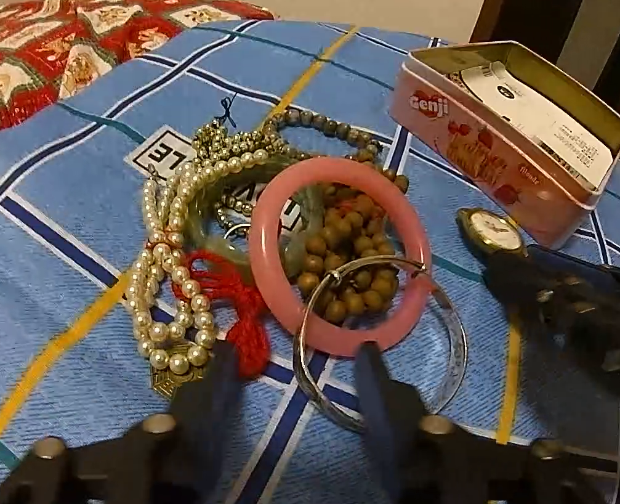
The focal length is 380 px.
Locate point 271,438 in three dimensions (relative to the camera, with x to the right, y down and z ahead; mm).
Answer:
(-12, 60, 110)

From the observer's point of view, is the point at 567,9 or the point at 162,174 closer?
the point at 162,174

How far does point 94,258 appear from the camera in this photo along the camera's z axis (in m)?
0.14

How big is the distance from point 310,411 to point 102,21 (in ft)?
1.41

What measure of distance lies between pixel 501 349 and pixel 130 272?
160mm

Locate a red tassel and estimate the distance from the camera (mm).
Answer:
[235, 297], 135 mm

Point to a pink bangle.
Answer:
[340, 254]

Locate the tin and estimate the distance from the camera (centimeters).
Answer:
(505, 137), 19.1 centimeters

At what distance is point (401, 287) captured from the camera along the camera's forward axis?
161 millimetres

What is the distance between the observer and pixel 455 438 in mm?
72

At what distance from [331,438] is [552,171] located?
0.18m

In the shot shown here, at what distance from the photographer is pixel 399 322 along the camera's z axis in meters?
0.14

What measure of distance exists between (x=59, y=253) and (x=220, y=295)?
0.07m

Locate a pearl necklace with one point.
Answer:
[167, 254]

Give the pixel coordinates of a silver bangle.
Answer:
(383,341)

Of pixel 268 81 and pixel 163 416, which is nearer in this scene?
pixel 163 416

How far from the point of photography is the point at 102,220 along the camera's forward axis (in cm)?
14.7

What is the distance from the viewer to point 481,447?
7.2cm

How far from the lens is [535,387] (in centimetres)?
13.7

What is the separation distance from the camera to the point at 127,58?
28.2cm

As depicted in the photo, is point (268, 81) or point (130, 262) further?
point (268, 81)

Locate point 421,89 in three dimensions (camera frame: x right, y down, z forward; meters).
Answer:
(0.072, -0.104, 0.220)
